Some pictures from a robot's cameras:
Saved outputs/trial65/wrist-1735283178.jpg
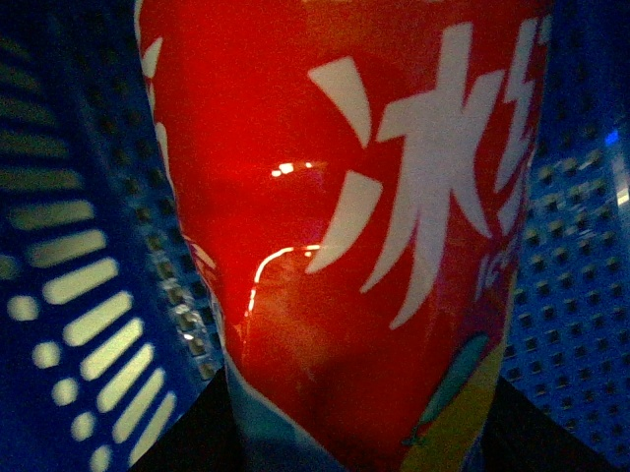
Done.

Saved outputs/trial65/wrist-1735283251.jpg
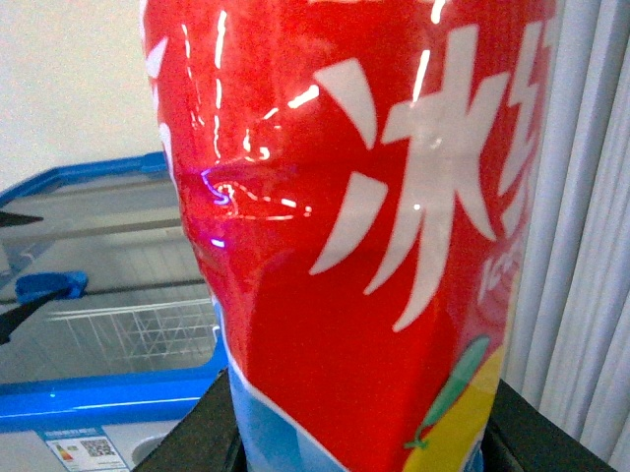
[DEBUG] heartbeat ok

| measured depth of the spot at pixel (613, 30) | 34 cm |
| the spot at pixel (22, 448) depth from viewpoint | 39 cm |
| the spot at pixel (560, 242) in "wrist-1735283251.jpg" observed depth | 44 cm |
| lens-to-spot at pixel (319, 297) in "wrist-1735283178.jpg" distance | 6 cm |
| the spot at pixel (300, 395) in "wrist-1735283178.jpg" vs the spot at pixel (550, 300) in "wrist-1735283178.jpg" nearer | the spot at pixel (300, 395) in "wrist-1735283178.jpg" |
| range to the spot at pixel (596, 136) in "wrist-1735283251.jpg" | 38 cm |
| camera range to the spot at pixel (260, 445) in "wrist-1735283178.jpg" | 7 cm |
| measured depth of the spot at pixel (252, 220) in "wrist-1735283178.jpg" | 6 cm |
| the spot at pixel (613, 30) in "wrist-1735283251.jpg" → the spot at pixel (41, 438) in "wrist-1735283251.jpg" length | 65 cm |
